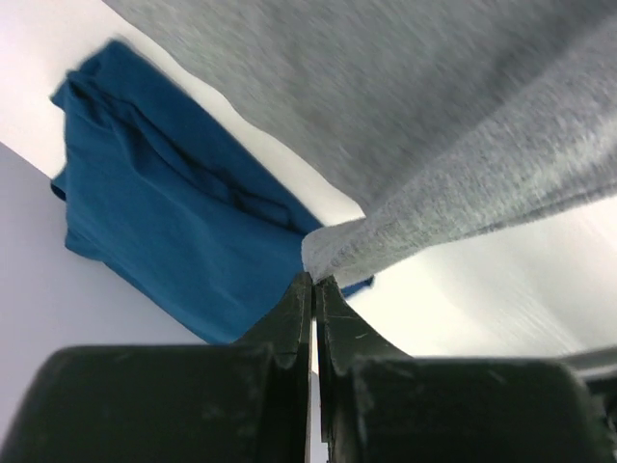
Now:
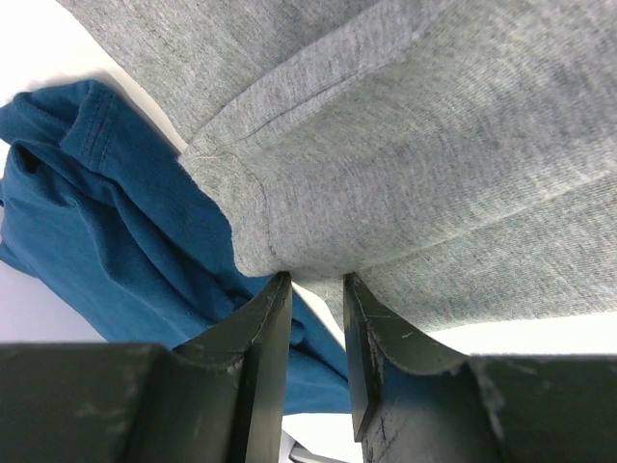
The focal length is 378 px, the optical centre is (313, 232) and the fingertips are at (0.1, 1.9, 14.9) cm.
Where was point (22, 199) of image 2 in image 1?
[78, 142]
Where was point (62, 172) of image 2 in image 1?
[98, 99]
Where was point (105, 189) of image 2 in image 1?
[127, 111]
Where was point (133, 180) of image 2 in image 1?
[143, 99]
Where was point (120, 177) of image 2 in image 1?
[134, 98]
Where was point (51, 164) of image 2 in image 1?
[92, 96]
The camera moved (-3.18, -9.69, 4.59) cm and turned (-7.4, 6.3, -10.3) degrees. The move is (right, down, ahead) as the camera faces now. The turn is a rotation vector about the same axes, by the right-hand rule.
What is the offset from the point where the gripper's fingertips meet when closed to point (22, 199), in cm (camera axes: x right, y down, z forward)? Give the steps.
Same point in image 1: (78, 142)
Lens distortion: small
Corrected for the turn = (78, 142) rotated by (7.4, -6.3, 10.3) degrees = (30, 28)
Parallax in y = 28 - 199 = -171 px
Pixels from centre = 28 - 232 = -204 px
Depth = (focal length · move down - pixels from centre · move ahead) / parallax = (378 · (-9.69) - (-204) · 4.59) / (-171) = (-3662.82 - (-936.36)) / (-171) = -2726.46 / (-171) = 15.9 cm
Right of the camera ≈ -12.4 cm
Down from the camera ≈ -1.4 cm
From the fingertips = (right, down, depth) - fingertips = (-12.4, -1.4, 15.9) - (0.1, 1.9, 14.9) = (-12.5, -3.3, 1.0) cm
Would closing now pinch that exact spot? no
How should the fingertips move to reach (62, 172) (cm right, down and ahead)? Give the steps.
Same point in image 1: (98, 99)
Lens distortion: small
Corrected for the turn = (98, 99) rotated by (7.4, -6.3, 10.3) degrees = (59, -18)
Parallax in y = -18 - 172 = -190 px
Pixels from centre = -18 - 232 = -250 px
Depth = (focal length · move down - pixels from centre · move ahead) / parallax = (378 · (-9.69) - (-250) · 4.59) / (-190) = (-3662.82 - (-1147.5)) / (-190) = -2515.32 / (-190) = 13.2 cm
Right of the camera = (x - centre x) · depth / focal length = (62 - 313) · 13.2 / 378 = -8.8 cm
Down from the camera = (y - centre y) · depth / focal length = (172 - 232) · 13.2 / 378 = -2.1 cm
From the fingertips = (right, down, depth) - fingertips = (-8.8, -2.1, 13.2) - (0.1, 1.9, 14.9) = (-8.9, -4.0, -1.7) cm
Would closing now pinch that exact spot? no
